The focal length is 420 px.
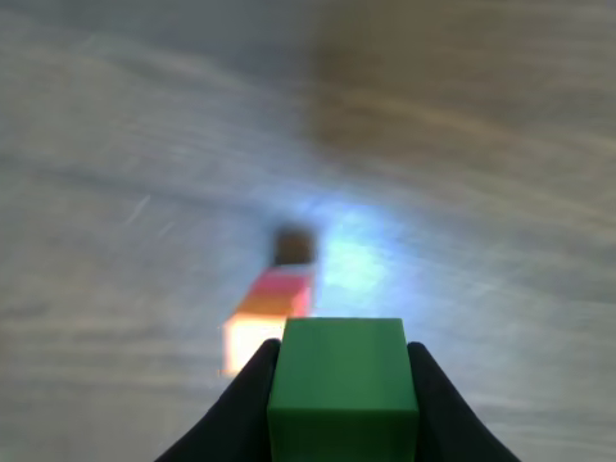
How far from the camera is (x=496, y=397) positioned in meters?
0.24

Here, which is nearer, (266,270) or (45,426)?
(266,270)

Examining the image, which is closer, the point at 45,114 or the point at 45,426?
the point at 45,114

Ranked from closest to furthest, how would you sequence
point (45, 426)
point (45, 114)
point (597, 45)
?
point (597, 45)
point (45, 114)
point (45, 426)

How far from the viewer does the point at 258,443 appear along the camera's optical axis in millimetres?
75

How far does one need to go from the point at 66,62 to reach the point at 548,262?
0.28 meters

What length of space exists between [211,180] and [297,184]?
0.157 ft

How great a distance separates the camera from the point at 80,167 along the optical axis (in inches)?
9.64

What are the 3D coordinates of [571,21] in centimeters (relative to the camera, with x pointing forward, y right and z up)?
(19.3, 12.8, 10.2)

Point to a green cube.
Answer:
[340,384]

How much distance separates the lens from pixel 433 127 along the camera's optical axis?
213 mm

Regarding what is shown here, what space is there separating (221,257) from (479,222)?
0.15m

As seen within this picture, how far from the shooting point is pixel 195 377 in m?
0.27

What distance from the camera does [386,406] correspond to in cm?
7.3

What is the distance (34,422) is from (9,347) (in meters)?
0.06

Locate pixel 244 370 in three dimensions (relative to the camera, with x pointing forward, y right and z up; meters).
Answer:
(0.082, -0.012, -0.027)

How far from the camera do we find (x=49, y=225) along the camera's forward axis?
0.839ft

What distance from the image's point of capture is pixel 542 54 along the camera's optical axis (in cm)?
19.8
